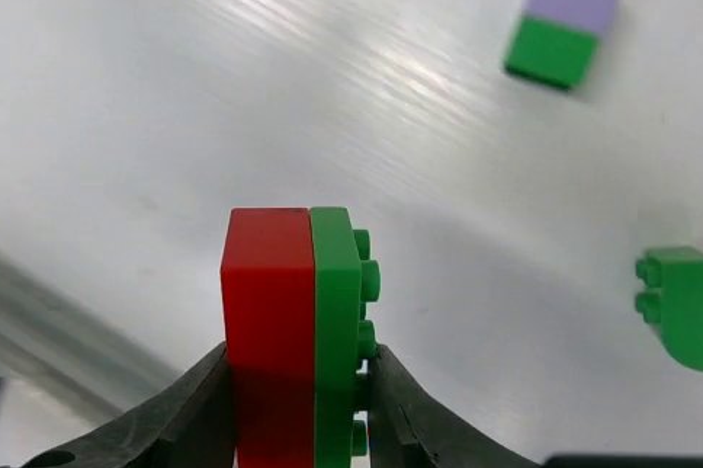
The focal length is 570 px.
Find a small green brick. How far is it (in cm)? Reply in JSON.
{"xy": [346, 272], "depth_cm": 11.7}
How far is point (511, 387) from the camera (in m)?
0.285
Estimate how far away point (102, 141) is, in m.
0.316
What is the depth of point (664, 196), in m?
0.247
